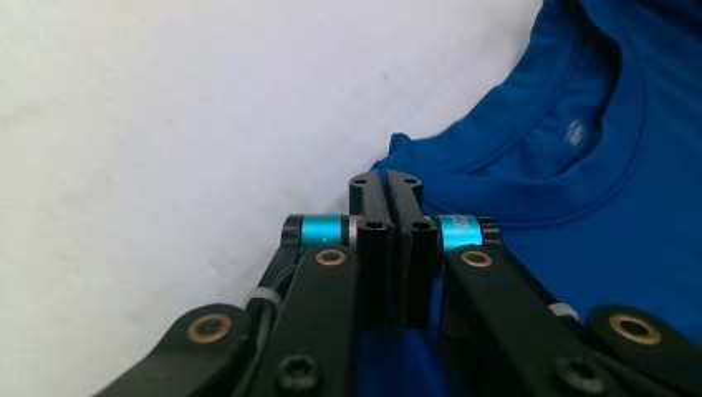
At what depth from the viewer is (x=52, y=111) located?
0.492 feet

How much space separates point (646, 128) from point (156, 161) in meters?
0.202

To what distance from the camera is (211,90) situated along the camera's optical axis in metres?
0.160

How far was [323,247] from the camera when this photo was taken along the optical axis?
77 millimetres

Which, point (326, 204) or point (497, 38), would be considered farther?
point (497, 38)

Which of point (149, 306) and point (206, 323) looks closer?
point (206, 323)

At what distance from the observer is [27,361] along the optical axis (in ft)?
0.334

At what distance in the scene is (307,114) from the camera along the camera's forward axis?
0.506 ft

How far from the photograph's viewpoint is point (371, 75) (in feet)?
0.553

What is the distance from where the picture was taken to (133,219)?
12.6 centimetres

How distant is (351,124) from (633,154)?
112 mm

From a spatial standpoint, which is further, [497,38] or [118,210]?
[497,38]

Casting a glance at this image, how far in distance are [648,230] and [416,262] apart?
0.088 meters

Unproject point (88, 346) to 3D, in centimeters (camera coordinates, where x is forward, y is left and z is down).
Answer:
(10.4, 7.7, 4.4)

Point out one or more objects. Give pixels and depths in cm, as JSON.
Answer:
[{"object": "collar", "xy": [581, 139], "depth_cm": 14.5}]

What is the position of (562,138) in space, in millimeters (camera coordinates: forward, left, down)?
(145, -86, -24)

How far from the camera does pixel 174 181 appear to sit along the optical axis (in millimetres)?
134

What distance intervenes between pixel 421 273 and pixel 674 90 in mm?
171
